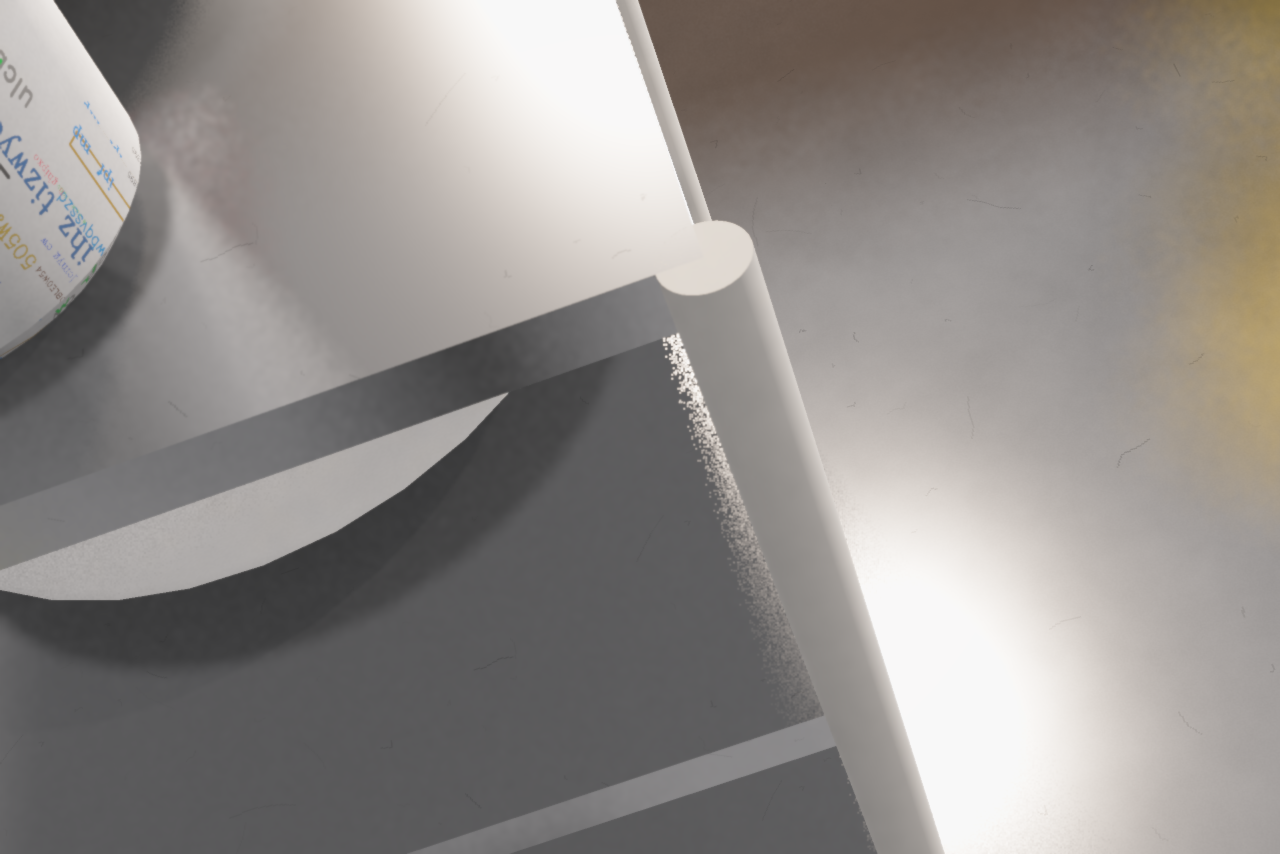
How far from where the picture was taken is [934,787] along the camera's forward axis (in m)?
0.65

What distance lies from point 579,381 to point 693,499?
5.3 centimetres

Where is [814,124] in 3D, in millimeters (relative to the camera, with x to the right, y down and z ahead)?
(93, -161, 906)

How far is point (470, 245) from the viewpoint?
272 mm

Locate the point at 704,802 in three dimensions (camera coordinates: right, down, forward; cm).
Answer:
(1.9, 11.1, 50.6)

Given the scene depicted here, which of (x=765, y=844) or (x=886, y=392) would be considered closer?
(x=765, y=844)

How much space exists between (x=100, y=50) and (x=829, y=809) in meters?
0.29

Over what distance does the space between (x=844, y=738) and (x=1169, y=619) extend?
0.35m

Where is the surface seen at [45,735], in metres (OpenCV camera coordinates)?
(-0.144, 0.075, 0.412)

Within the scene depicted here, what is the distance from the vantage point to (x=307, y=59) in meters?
0.32

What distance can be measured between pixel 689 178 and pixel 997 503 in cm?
19.0

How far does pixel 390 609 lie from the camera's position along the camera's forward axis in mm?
407

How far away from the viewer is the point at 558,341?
26.3 centimetres

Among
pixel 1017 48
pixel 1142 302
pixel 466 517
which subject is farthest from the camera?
pixel 1017 48

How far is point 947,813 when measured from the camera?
2.110 ft

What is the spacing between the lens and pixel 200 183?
302 mm

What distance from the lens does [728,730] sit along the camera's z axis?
361 millimetres

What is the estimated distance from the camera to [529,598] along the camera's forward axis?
398 mm

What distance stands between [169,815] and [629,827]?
162 millimetres

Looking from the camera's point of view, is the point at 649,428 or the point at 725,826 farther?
the point at 725,826

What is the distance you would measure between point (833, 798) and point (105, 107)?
0.30 m

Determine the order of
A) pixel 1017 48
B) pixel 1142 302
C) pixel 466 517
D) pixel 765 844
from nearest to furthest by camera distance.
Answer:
pixel 466 517 → pixel 765 844 → pixel 1142 302 → pixel 1017 48
